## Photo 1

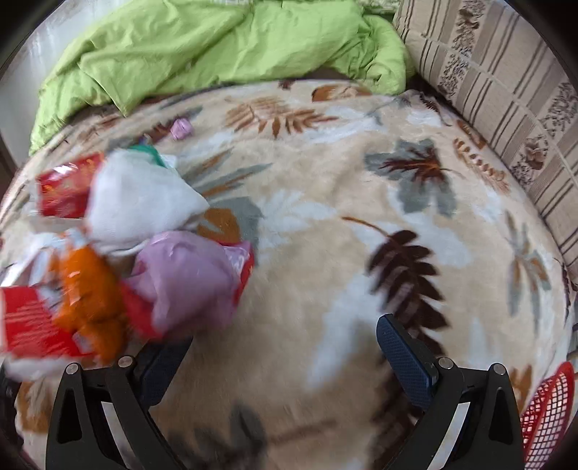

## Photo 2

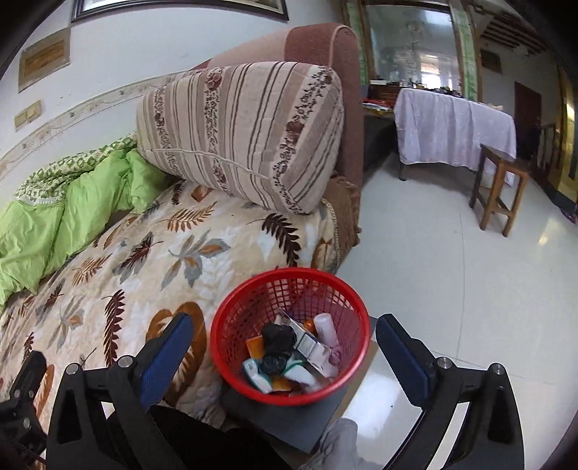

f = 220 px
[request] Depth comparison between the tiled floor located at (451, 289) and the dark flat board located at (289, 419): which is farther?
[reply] tiled floor
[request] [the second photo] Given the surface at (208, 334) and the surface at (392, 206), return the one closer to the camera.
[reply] surface at (208, 334)
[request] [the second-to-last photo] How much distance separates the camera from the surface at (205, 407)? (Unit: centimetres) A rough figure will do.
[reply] 9
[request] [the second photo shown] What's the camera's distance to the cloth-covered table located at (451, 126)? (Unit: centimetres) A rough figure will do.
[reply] 106
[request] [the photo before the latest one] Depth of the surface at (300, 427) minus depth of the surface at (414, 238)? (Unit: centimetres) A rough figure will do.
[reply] -7
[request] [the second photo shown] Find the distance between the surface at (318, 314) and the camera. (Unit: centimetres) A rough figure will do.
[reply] 38
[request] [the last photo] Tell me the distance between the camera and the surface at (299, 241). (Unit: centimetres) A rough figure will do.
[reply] 45
